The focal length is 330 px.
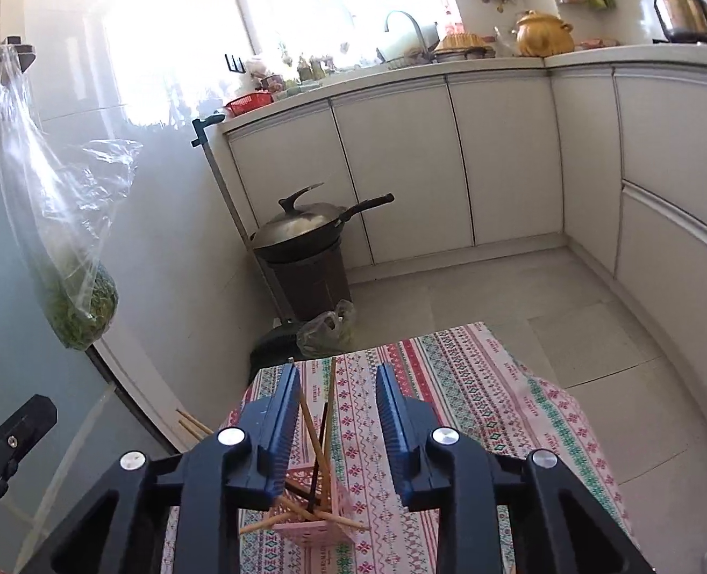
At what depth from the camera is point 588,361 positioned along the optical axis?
715 mm

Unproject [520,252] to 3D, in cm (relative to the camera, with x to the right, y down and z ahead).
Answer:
(67.9, -14.4, 122.5)

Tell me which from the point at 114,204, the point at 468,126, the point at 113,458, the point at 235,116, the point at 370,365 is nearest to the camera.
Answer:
the point at 114,204

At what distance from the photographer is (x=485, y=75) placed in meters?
0.895

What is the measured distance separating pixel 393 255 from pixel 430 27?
44.16 inches

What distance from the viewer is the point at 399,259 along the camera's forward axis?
128.4 centimetres

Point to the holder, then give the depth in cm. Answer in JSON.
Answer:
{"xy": [319, 529], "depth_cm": 26.4}

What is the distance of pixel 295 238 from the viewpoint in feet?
2.990

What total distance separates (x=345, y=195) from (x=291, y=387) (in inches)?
43.89

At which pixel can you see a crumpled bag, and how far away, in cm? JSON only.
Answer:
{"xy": [327, 331], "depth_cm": 89.5}

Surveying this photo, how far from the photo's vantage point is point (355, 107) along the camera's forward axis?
39.25 inches

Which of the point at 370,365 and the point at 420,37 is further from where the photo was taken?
the point at 420,37

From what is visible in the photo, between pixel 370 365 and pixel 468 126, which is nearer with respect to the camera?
pixel 370 365

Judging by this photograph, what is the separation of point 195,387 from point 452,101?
115.6cm

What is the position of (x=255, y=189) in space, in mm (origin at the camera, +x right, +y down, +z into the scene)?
(-364, -365, 1164)

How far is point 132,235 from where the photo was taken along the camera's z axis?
1.939ft

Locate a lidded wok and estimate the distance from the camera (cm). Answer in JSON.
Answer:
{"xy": [306, 228], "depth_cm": 92.3}

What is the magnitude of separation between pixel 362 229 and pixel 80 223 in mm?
1039

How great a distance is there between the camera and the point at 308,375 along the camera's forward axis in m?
0.582

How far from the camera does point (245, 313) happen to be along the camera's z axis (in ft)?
3.445
